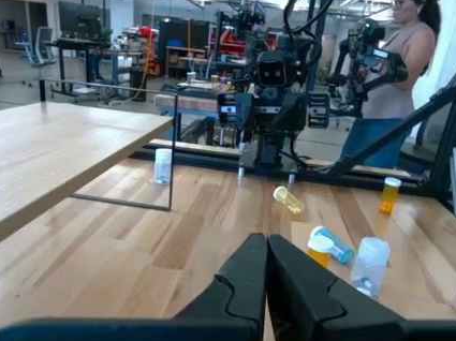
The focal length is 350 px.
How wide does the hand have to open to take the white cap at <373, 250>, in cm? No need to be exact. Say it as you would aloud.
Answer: Three centimetres.
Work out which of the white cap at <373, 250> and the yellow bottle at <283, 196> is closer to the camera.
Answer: The white cap.
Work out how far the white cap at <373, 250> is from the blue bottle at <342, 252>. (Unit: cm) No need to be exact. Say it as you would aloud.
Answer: Eight centimetres.
